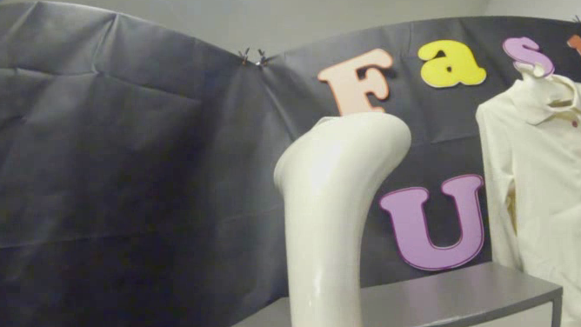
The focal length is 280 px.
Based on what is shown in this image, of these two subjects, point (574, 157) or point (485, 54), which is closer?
point (574, 157)

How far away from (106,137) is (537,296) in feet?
2.537

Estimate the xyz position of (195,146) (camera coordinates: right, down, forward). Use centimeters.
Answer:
(-24.0, -5.6, 69.3)

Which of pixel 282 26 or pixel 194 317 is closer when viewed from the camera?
pixel 194 317

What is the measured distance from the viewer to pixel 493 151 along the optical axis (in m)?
0.436

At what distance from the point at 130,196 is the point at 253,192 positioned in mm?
333

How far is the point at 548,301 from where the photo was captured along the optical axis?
0.194m

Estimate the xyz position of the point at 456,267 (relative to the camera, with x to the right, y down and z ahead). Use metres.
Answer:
(0.473, 0.328, 0.663)

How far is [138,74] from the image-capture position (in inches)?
24.46

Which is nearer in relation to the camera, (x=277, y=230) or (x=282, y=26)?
(x=277, y=230)

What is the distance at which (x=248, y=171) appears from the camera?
78.1cm

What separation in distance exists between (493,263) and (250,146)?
28.90 inches

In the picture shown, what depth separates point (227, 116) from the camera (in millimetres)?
841

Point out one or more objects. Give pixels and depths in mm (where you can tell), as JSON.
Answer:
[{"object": "grey cabinet", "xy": [439, 307], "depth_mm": 291}, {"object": "white steamer", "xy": [330, 271]}, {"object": "cream button-up shirt", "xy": [574, 211], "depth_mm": 314}]

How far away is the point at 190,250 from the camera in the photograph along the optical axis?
0.560 meters

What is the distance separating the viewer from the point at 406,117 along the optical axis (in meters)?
0.844

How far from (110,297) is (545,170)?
84.6cm

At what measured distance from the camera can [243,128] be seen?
2.827 ft
